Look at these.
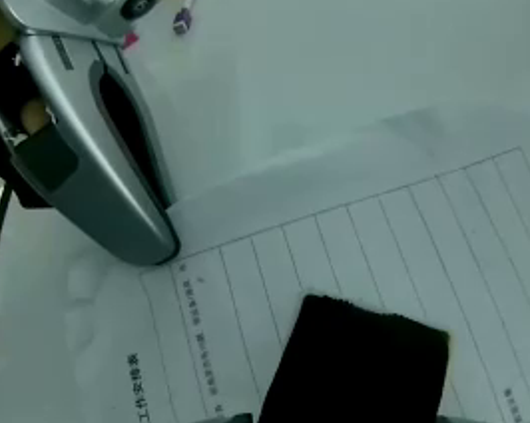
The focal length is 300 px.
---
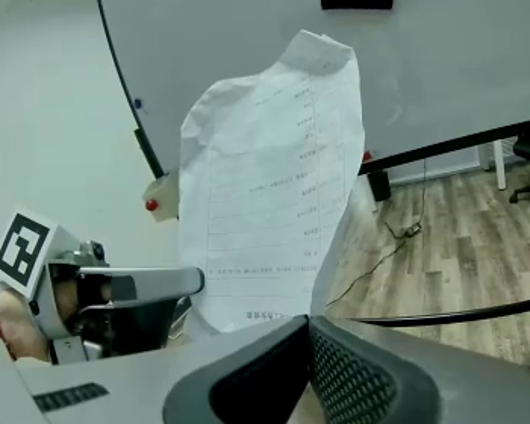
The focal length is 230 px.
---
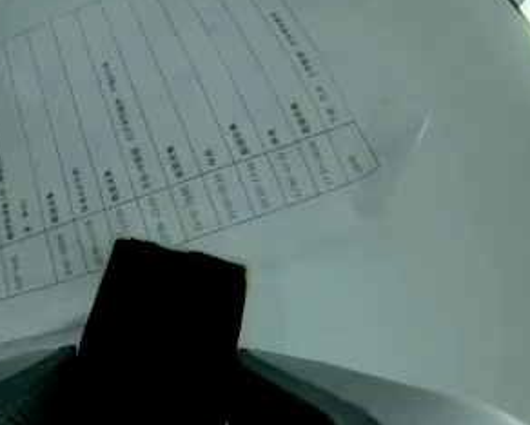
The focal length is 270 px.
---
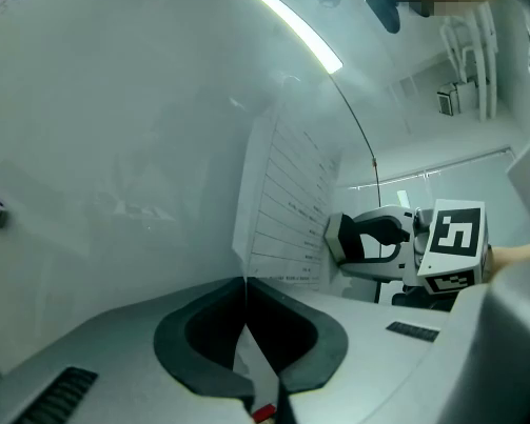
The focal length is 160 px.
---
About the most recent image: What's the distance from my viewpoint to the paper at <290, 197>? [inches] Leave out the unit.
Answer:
6.9
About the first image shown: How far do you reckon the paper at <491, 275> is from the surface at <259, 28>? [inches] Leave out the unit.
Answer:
10.4
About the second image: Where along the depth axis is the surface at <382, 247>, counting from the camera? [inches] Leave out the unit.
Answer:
60.5
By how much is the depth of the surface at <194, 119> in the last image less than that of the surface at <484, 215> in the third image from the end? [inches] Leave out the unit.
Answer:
41.4
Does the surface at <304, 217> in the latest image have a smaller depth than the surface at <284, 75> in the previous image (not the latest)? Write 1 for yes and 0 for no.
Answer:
0
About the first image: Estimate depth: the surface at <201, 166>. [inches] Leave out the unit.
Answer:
7.4
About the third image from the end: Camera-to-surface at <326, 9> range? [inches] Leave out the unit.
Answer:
11.5
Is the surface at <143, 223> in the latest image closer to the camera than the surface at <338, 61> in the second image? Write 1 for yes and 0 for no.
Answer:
1
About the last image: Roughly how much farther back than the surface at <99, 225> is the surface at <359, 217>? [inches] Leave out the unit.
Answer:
7.5
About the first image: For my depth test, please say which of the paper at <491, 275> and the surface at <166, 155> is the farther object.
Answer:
surface at <166, 155>
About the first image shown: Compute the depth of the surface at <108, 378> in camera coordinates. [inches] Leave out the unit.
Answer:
5.5
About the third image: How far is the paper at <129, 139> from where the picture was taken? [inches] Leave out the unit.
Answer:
4.9
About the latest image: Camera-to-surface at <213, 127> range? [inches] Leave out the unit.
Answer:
4.7
